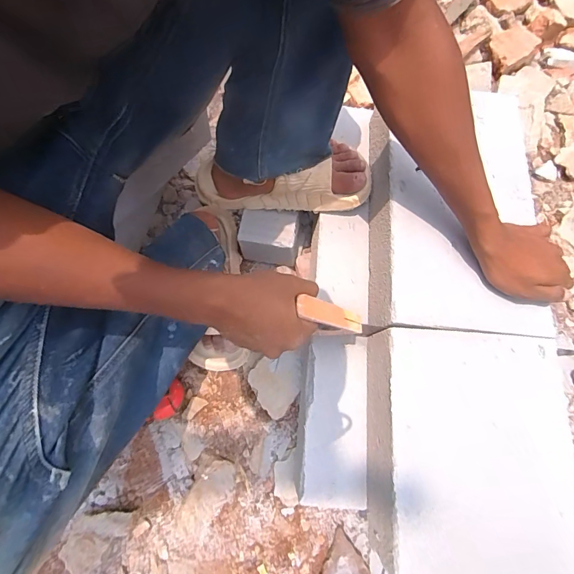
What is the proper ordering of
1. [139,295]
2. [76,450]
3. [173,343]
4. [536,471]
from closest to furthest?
[139,295], [76,450], [536,471], [173,343]

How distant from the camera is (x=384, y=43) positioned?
28.7 centimetres

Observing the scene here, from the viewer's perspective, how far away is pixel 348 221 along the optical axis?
550 mm

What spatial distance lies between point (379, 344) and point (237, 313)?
0.688 feet

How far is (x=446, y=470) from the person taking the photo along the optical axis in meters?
0.390

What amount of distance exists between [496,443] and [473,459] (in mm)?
30

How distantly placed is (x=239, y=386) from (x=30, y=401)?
329 millimetres

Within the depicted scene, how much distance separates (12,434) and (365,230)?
1.507 feet

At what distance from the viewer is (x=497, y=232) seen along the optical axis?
1.280ft

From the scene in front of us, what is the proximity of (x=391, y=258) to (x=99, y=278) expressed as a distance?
12.42 inches

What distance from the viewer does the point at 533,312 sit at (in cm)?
43.3

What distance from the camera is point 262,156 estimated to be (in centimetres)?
47.1

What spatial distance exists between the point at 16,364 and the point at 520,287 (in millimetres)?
489

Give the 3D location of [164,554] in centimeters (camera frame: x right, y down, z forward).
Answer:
(-16.1, 34.8, 54.0)

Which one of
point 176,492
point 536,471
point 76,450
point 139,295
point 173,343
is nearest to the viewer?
point 139,295

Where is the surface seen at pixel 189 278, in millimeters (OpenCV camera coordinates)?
(-81, -10, 310)

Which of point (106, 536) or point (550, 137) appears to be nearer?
point (106, 536)

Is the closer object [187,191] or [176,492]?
[176,492]

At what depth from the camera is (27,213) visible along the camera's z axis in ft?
0.851

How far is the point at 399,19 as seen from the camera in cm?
27.2

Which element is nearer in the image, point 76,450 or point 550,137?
point 76,450

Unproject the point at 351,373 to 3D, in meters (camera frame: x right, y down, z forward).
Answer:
(0.087, 0.109, 0.504)

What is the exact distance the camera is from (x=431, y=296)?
1.423 feet
